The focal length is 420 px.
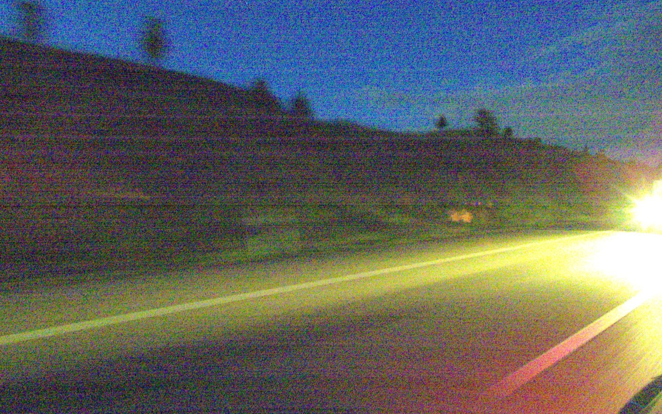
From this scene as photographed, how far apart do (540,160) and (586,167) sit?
15.7ft

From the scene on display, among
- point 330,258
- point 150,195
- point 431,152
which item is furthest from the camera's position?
point 431,152

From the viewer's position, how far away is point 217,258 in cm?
983

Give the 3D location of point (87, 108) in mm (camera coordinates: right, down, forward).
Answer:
(-10303, -4003, 17056)

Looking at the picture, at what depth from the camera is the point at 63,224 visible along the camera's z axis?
35.5ft

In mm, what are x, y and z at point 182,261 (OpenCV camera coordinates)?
(-3418, 1197, 9521)

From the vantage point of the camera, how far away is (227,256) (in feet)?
31.3

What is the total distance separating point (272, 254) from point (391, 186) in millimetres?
13348

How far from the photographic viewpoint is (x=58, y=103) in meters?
15.6

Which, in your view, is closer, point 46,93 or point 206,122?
point 46,93

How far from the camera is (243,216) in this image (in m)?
15.0

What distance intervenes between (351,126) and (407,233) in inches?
607

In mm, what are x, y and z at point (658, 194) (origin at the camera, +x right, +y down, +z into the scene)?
(14783, -561, 20111)

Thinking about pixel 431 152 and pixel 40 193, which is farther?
pixel 431 152

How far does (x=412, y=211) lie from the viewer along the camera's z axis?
72.1 ft

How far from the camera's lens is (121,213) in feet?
40.5

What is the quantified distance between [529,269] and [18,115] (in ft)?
57.0

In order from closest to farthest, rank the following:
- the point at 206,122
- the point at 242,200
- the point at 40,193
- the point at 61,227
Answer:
the point at 61,227 → the point at 40,193 → the point at 242,200 → the point at 206,122

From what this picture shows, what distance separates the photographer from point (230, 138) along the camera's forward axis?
2067 cm

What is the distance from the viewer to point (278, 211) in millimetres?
16591

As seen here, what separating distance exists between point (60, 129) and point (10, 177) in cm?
429

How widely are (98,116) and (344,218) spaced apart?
11.1 meters

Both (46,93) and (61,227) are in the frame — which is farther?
(46,93)
